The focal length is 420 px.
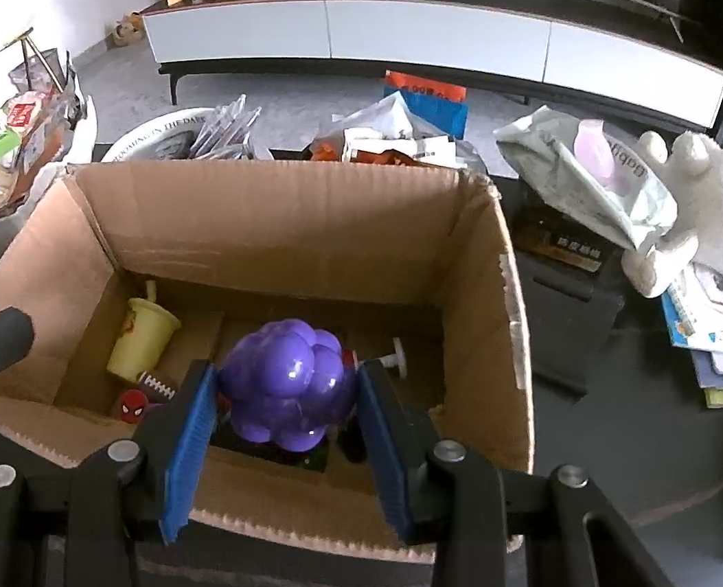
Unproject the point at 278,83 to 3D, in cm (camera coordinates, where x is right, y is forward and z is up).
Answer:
(-29.4, 143.3, 79.4)

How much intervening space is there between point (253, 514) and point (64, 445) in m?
0.072

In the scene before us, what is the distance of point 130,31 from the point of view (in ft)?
6.481

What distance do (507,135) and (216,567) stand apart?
0.363 meters

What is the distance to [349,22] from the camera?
1.028 meters

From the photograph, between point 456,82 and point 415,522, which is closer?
point 415,522

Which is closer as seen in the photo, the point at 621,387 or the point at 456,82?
the point at 621,387

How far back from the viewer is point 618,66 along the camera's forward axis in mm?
925

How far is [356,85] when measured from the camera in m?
1.386

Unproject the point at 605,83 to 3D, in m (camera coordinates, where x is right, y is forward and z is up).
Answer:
(0.751, 0.982, 0.581)

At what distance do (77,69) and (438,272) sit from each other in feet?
8.759

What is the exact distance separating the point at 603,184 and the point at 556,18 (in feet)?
3.216

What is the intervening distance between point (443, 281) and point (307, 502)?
0.415 ft

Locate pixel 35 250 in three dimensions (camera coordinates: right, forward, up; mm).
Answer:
(-171, 173, 20)

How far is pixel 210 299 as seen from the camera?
279mm

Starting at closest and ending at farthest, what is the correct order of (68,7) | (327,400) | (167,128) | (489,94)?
(327,400) → (167,128) → (489,94) → (68,7)

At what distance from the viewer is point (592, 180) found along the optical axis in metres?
0.261

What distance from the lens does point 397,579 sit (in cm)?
20.7

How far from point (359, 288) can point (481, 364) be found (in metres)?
0.084

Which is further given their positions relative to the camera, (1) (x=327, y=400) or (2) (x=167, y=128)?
(2) (x=167, y=128)

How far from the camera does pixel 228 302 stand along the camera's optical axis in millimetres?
280

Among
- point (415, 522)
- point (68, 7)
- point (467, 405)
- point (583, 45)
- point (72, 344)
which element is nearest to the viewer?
point (415, 522)

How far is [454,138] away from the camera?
287mm
